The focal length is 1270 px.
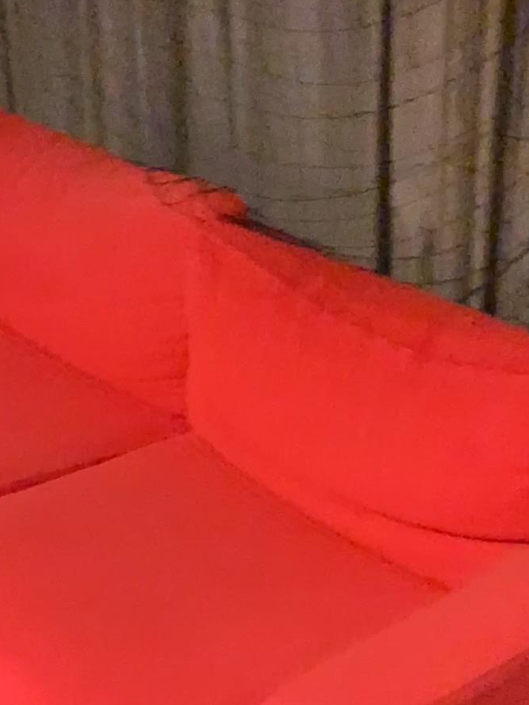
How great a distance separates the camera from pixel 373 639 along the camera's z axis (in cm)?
132

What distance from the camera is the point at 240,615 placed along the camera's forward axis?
1.70 m

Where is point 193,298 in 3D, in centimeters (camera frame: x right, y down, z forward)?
(-12, -9, 210)

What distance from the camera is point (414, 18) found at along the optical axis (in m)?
2.13

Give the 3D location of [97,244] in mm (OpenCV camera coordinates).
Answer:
(-314, -203, 2385)

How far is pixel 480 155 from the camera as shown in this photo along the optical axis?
2.07 meters

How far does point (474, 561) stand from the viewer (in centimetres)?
165

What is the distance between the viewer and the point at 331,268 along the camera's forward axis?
2072mm

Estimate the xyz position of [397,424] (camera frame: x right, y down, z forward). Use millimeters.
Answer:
(188, 102, 1807)

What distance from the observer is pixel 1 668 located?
161 centimetres

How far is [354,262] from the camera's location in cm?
247

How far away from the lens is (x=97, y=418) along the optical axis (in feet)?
7.49
